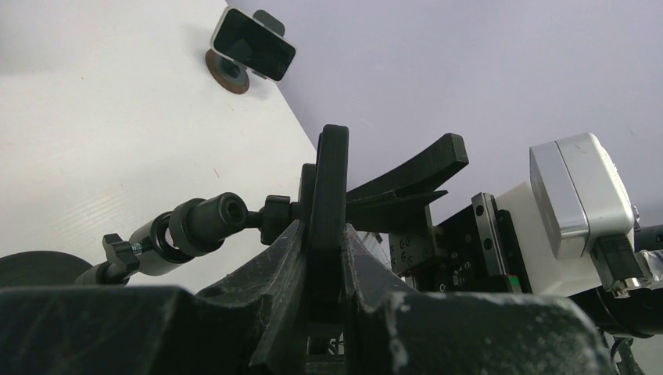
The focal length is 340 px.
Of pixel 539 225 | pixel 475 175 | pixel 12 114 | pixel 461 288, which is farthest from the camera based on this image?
pixel 475 175

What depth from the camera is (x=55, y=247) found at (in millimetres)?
309

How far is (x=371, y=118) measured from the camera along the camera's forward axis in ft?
2.425

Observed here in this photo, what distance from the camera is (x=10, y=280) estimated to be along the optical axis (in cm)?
27.1

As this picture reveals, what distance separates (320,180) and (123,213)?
328 millimetres

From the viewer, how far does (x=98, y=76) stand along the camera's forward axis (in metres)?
0.410

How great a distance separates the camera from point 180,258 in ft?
0.491

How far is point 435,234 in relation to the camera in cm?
21.7

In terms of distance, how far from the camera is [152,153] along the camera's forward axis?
0.429 metres

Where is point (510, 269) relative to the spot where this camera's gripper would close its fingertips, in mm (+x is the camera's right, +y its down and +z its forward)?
(93, 23, 21)

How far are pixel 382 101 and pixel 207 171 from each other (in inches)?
15.72

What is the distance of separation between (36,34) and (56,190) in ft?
0.608

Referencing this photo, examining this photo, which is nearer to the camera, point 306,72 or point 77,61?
point 77,61

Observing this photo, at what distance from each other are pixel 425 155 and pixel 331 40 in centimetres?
58.5

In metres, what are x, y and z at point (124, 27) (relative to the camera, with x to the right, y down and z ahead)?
(-0.298, -0.231, 0.472)

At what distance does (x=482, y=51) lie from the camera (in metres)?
0.625

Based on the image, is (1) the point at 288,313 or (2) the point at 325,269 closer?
(1) the point at 288,313

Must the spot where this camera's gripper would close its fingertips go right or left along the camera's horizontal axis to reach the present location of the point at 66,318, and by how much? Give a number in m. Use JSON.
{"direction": "left", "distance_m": 0.021}

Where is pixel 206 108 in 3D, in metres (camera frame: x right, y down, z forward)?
(-0.207, -0.134, 0.541)

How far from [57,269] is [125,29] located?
0.348 meters

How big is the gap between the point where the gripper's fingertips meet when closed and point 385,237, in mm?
704

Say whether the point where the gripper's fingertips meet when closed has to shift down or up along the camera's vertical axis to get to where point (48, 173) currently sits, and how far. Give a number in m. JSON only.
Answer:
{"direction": "up", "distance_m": 0.035}

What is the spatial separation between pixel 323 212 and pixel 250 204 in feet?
1.410

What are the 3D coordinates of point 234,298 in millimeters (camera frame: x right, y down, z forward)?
(-21, 22, 69)

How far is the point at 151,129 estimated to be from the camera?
17.40 inches

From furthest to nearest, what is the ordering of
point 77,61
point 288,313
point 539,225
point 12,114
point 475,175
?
1. point 475,175
2. point 77,61
3. point 12,114
4. point 539,225
5. point 288,313

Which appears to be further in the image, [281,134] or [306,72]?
[306,72]
